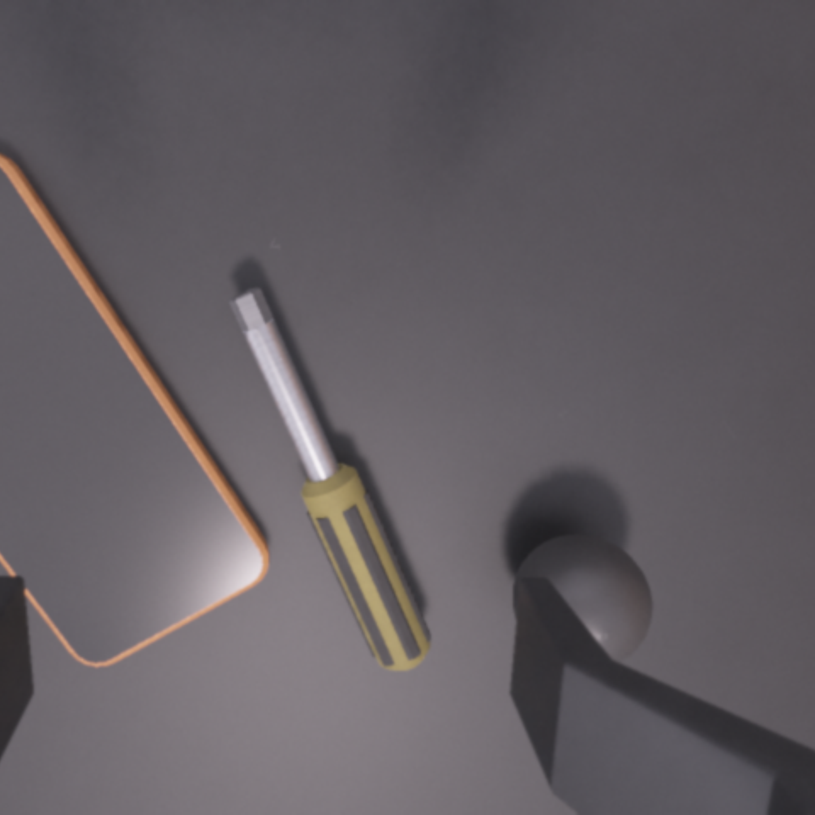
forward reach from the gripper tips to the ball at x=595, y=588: 3.5 inches
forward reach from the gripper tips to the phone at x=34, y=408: 4.6 inches
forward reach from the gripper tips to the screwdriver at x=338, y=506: 4.2 inches
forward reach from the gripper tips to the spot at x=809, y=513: 4.9 inches
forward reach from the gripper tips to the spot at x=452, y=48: 5.0 inches
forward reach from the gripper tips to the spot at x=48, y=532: 4.6 inches
